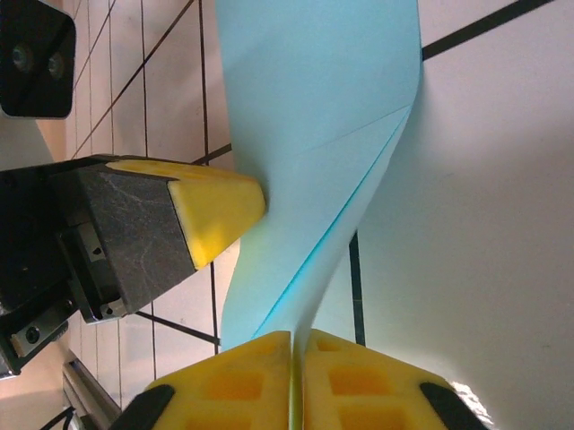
depth from camera for the surface at column 118, row 142
338mm

Is the surface at column 108, row 347 more than 220mm from where the picture was taken? (Y/N)
Y

what is distance of the surface at column 389, row 77 to the camera
106mm

which is deeper the surface at column 116, row 206 or the surface at column 221, row 333
the surface at column 221, row 333

